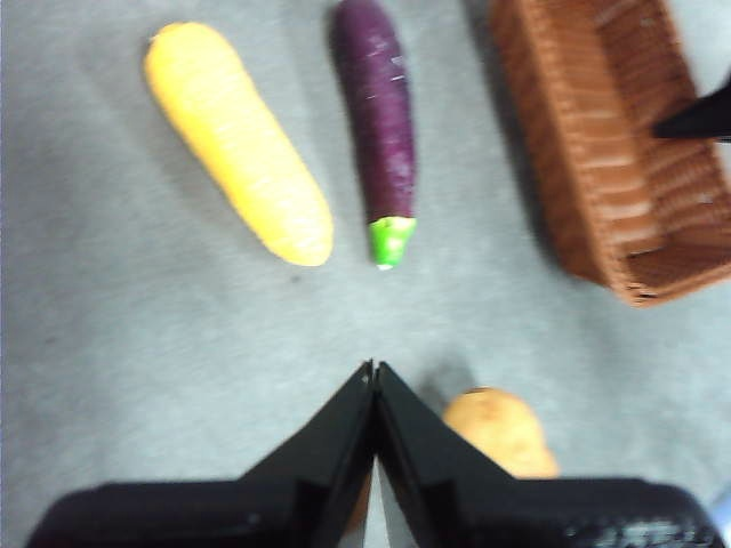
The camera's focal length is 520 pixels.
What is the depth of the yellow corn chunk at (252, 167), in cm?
25.2
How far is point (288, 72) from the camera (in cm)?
31.5
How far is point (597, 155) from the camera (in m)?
0.433
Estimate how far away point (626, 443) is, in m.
0.393
